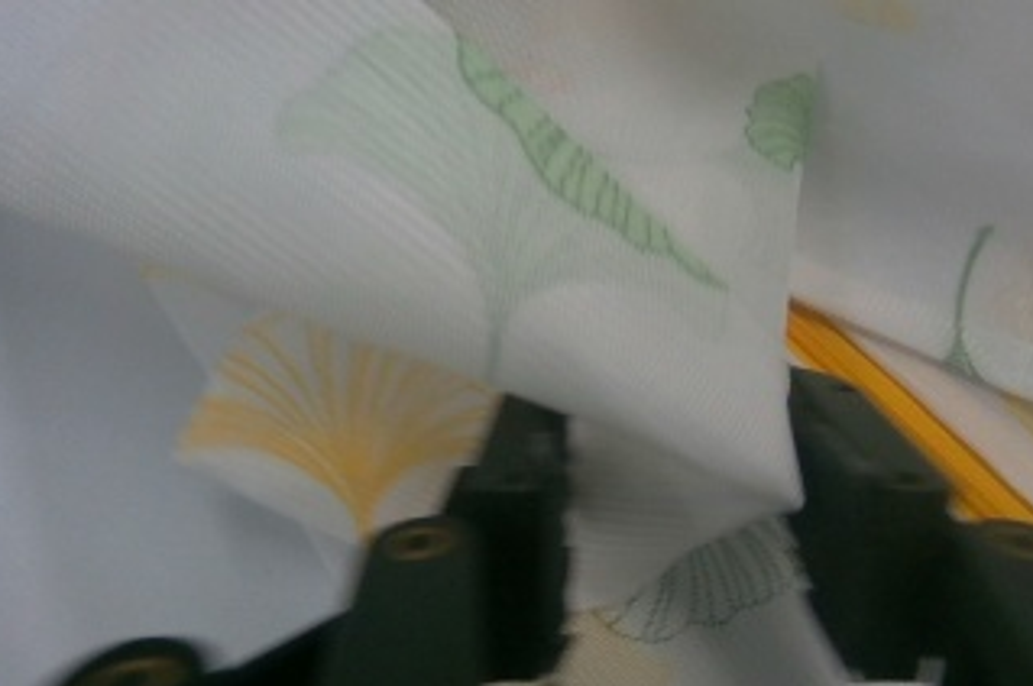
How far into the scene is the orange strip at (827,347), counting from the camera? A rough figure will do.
5in

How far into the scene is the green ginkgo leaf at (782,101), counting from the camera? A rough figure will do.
6in

